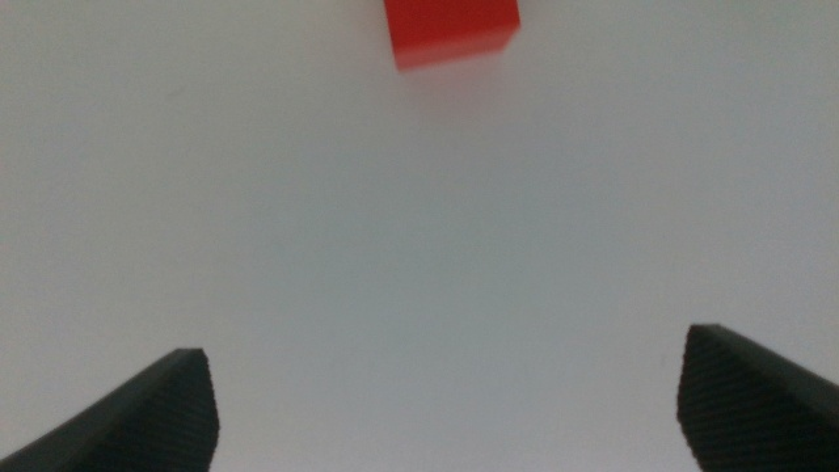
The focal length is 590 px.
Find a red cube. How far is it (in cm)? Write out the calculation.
Position in the image: (450, 30)
Edge pixels: (390, 36), (511, 36)
Apparent span = 511 - 390 = 121 px
True span ≈ 4.9 cm
Depth = focal length × true span / apparent span = 590 × 4.9 / 121 = 23.9 cm
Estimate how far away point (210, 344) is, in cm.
29.3
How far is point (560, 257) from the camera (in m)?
0.289
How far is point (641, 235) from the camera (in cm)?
28.8
